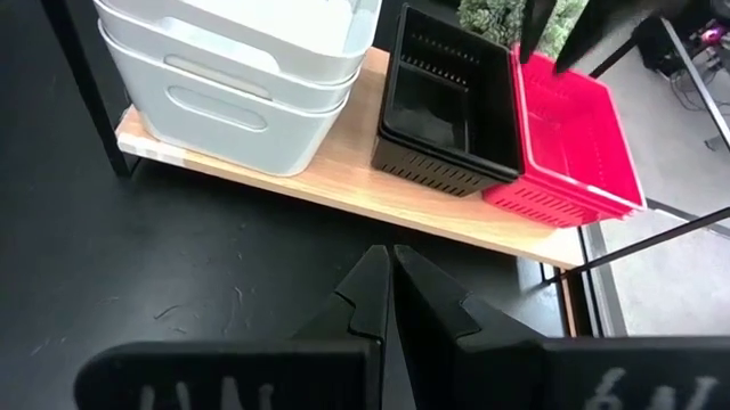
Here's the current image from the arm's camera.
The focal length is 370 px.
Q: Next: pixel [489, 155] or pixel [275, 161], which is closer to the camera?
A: pixel [275, 161]
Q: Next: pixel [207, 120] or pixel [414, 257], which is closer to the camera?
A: pixel [414, 257]
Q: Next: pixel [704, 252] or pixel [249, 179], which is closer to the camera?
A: pixel [249, 179]
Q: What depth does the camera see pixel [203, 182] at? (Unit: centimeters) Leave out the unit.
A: 30.7
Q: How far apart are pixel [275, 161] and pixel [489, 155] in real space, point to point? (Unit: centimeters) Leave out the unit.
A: 18.2
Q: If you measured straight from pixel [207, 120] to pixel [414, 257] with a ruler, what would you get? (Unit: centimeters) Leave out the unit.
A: 18.7
